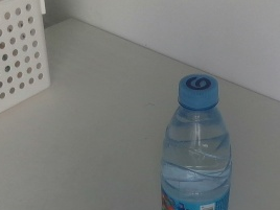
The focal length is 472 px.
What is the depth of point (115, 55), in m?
0.76
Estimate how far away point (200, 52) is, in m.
0.68
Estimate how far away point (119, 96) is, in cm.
67.4
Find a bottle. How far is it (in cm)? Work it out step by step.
Location: (197, 163)
Edge pixels: (162, 158), (231, 158)
Size in the image = 231 − 162 = 69 px
True size ≈ 5.9 cm
Depth = focal length × true size / size in the image = 472 × 5.9 / 69 = 40.4 cm
